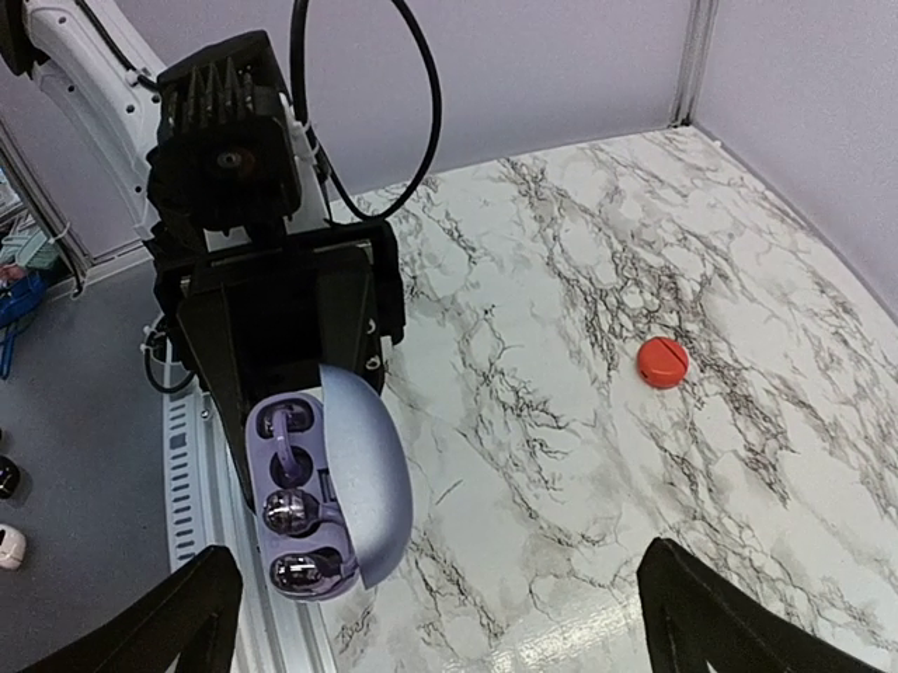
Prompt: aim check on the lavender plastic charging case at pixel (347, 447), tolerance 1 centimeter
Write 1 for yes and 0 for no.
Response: 0

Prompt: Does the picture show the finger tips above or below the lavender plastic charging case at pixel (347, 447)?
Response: below

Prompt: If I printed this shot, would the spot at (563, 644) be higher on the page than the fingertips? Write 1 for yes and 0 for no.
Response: 0

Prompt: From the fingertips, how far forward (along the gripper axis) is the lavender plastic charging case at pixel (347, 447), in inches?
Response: 1.2 inches

